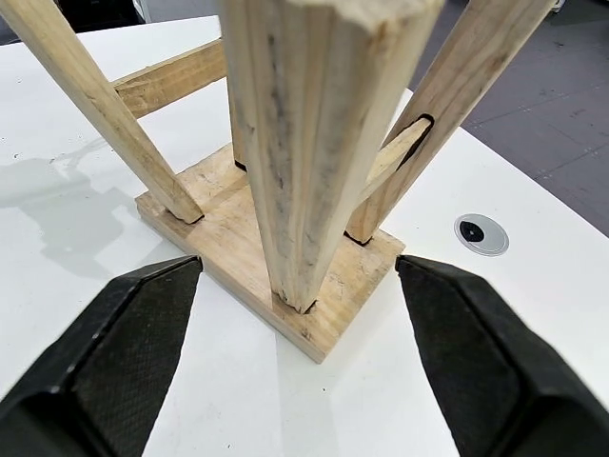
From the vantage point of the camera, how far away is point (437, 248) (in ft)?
1.029

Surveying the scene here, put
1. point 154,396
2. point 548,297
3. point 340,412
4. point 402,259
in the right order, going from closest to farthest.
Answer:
1. point 154,396
2. point 402,259
3. point 340,412
4. point 548,297

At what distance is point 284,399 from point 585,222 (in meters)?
0.409

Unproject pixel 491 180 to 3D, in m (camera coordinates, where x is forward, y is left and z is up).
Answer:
(0.380, -0.249, 0.086)

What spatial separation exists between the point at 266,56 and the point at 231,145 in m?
0.289

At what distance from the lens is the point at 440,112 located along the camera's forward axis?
15.4cm

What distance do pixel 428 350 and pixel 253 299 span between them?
17.6cm

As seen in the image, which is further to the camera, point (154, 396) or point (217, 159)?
point (217, 159)

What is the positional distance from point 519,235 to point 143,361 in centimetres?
39.1

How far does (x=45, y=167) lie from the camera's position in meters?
0.335

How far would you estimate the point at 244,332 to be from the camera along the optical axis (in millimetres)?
245

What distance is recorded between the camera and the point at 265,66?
67 mm

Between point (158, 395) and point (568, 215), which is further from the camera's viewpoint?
point (568, 215)

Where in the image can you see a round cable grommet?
[481,233]

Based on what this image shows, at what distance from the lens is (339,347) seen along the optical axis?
24.7cm

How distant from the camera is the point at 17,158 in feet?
1.112

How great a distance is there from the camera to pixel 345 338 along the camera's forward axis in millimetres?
251

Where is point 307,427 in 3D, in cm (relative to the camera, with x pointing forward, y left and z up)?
(21.6, -0.5, -13.5)
